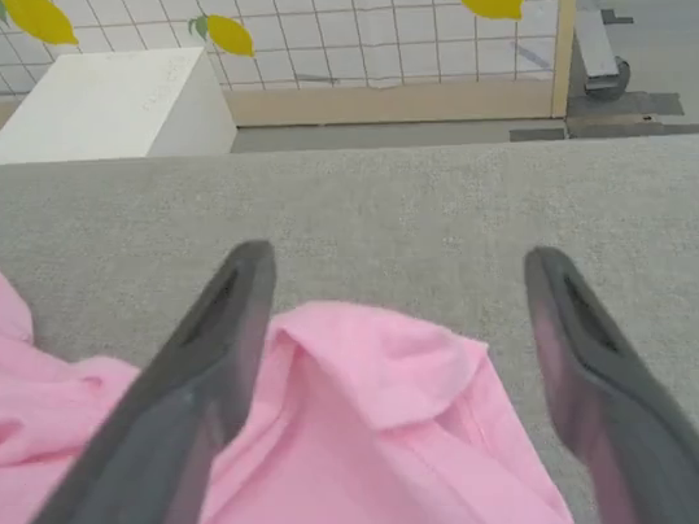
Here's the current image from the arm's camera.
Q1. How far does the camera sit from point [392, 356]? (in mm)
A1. It's roughly 186 millimetres from the lens.

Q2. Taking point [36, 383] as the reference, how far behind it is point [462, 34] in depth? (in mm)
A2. About 544 millimetres further away.

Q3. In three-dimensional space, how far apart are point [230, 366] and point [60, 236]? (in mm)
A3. About 264 millimetres, straight-line.

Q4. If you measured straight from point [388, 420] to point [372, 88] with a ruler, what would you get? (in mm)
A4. 716 millimetres

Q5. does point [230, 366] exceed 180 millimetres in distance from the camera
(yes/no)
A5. no

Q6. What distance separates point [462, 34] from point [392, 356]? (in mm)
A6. Straight line: 655 millimetres.

